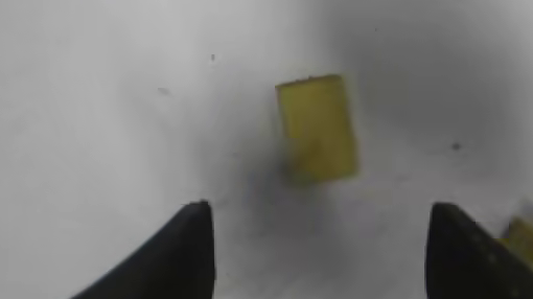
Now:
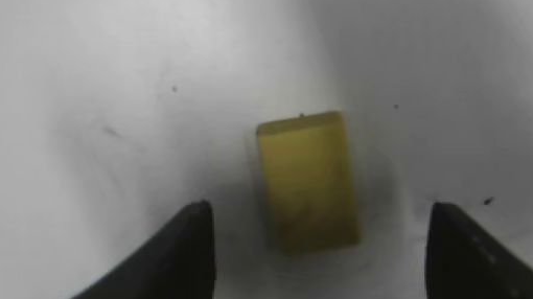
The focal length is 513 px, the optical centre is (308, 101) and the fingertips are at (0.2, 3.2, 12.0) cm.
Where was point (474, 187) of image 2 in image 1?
[446, 134]
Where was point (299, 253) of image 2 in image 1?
[309, 183]
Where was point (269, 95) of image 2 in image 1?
[285, 61]
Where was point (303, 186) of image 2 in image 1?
[313, 130]
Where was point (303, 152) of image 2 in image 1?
[313, 106]
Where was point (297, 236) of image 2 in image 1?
[306, 171]
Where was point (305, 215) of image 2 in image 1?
[313, 154]
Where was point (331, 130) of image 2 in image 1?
[334, 88]
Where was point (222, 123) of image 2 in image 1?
[249, 84]
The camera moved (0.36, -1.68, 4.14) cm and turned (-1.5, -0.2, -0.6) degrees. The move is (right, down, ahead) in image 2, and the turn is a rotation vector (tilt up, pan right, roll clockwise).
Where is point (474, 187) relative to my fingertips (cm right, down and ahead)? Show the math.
Same point in image 1: (446, 134)
Lens distortion: small
With the camera's turn undone = (446, 134) rotated by (1.5, 0.2, 0.6) degrees = (447, 122)
Shift in y = 122 - 187 = -65 px
Pixels from centre = 122 - 101 = 21 px
Depth = (focal length * move down - pixels from centre * move ahead) / shift = (513 * (-1.68) - 21 * 4.14) / (-65) = (-861.84 - 86.94) / (-65) = -948.78 / (-65) = 14.6 cm
Right of the camera = (x - centre x) * depth / focal length = (474 - 308) * 14.6 / 513 = 4.7 cm
Down from the camera = (y - centre y) * depth / focal length = (187 - 101) * 14.6 / 513 = 2.4 cm
From the fingertips = (right, down, depth) - fingertips = (4.7, 2.4, 14.6) - (0.2, 3.2, 12.0) = (4.5, -0.8, 2.6) cm
Is that point where the fingertips would close? no
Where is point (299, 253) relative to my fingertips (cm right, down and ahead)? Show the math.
Same point in image 1: (309, 183)
Lens distortion: small
With the camera's turn undone = (309, 183) rotated by (1.5, 0.2, 0.6) degrees = (310, 169)
Shift in y = 169 - 253 = -84 px
Pixels from centre = 169 - 101 = 68 px
Depth = (focal length * move down - pixels from centre * move ahead) / shift = (513 * (-1.68) - 68 * 4.14) / (-84) = (-861.84 - 281.52) / (-84) = -1143.36 / (-84) = 13.6 cm
Right of the camera = (x - centre x) * depth / focal length = (299 - 308) * 13.6 / 513 = -0.2 cm
Down from the camera = (y - centre y) * depth / focal length = (253 - 101) * 13.6 / 513 = 4.0 cm
From the fingertips = (right, down, depth) - fingertips = (-0.2, 4.0, 13.6) - (0.2, 3.2, 12.0) = (-0.4, 0.8, 1.6) cm
Is that point where the fingertips would close? maybe
